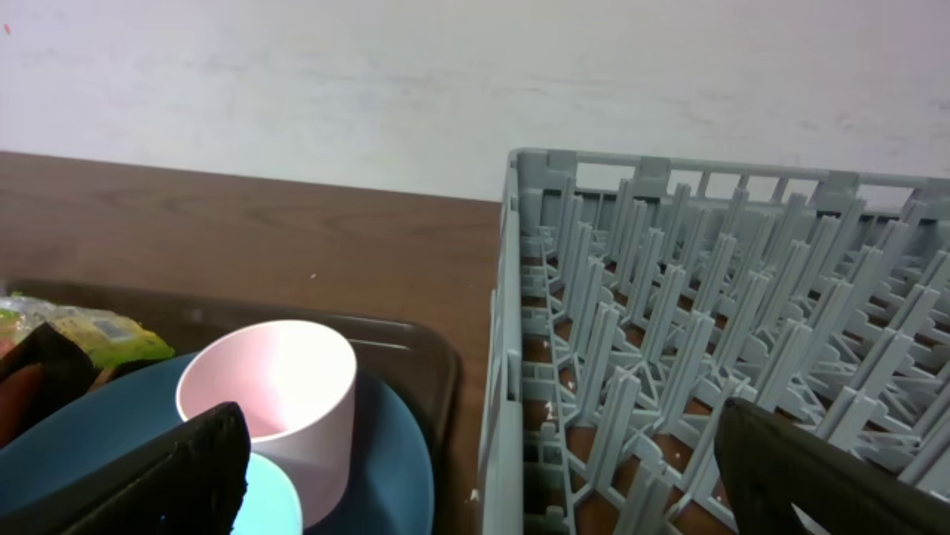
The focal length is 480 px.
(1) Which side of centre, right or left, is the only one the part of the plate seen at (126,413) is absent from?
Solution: Right
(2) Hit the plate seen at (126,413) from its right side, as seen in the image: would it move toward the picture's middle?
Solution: No
